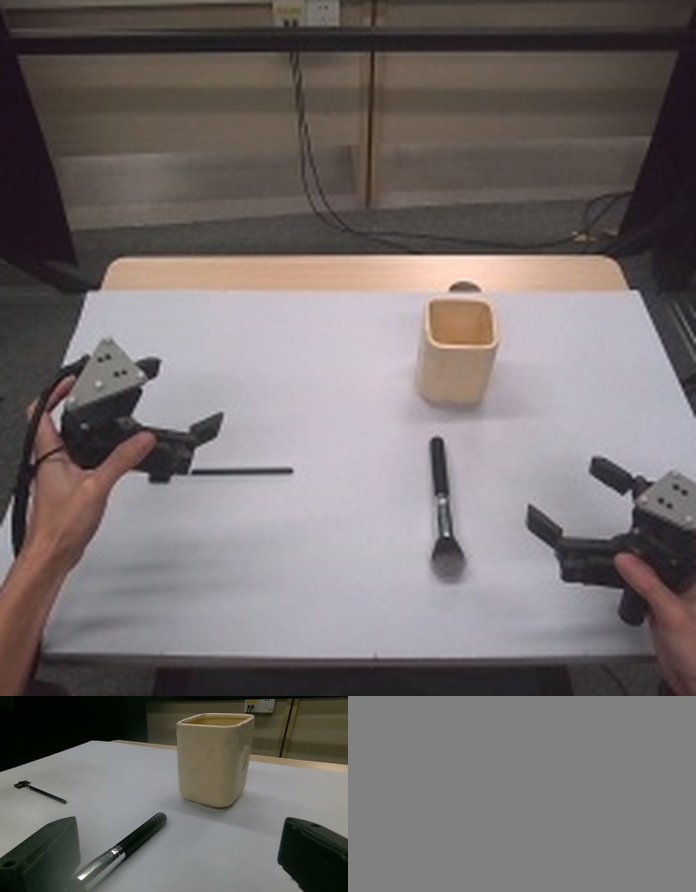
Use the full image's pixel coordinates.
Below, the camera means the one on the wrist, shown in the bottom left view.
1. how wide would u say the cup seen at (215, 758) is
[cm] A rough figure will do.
About 9 cm.
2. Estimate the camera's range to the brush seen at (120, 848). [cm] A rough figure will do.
About 21 cm.
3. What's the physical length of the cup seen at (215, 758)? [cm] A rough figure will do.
About 13 cm.
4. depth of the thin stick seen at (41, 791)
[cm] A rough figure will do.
About 37 cm.
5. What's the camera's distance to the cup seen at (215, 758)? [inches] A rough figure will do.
About 9 in.
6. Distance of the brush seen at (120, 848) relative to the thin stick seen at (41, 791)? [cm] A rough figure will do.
About 25 cm.
